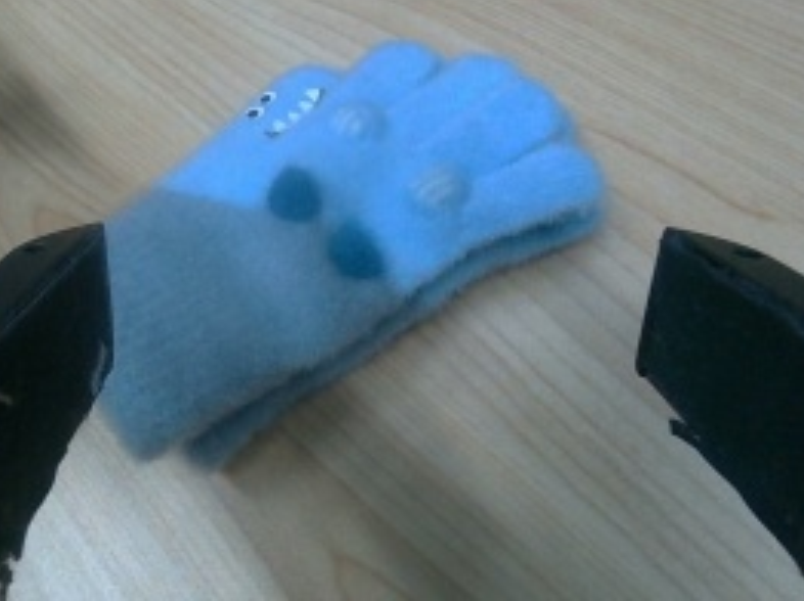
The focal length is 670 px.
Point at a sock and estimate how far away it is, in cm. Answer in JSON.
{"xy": [302, 240], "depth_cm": 15.3}
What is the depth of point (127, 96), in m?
0.21
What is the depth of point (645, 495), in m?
0.14
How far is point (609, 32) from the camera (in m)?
0.20
